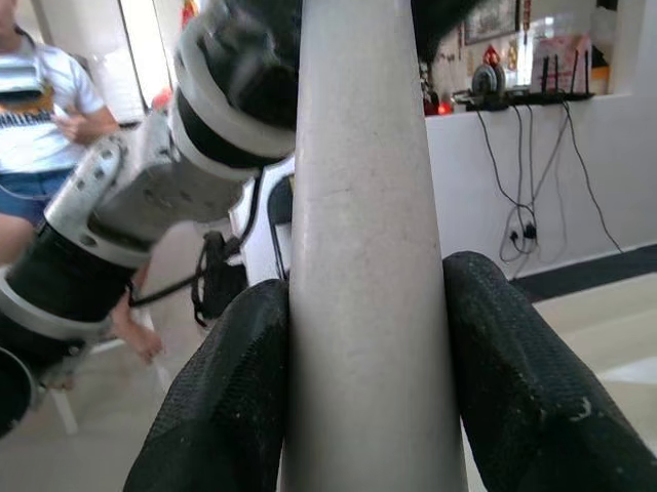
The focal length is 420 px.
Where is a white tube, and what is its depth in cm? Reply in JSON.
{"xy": [375, 415], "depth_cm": 7.0}
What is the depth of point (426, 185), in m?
0.09
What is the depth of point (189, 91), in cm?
16.2
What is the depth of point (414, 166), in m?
0.09
